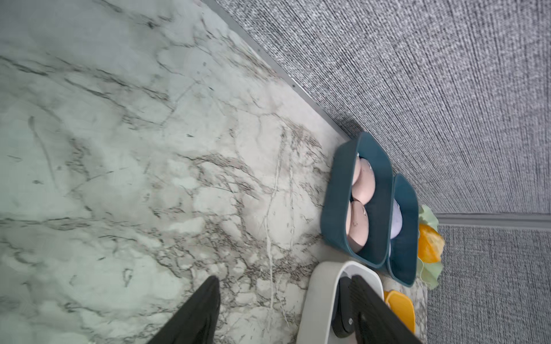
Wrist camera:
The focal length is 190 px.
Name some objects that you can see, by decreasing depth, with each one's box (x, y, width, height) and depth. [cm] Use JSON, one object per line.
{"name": "orange plastic package", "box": [418, 224, 27, 39], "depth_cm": 53.4}
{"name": "white oval object", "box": [390, 200, 13, 39], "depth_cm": 49.8}
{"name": "dark blue plastic bin", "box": [381, 174, 38, 113], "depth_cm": 49.2}
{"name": "yellow plastic container", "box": [384, 290, 31, 44], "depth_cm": 44.4}
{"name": "pink egg-shaped object", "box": [352, 158, 23, 47], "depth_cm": 43.0}
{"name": "dark blue plastic bin", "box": [320, 132, 74, 137], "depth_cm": 39.8}
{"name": "pink egg-shaped object", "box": [347, 201, 22, 52], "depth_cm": 38.9}
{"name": "black computer mouse", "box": [332, 277, 22, 61], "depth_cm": 33.5}
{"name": "white plastic container", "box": [296, 261, 88, 83], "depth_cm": 27.9}

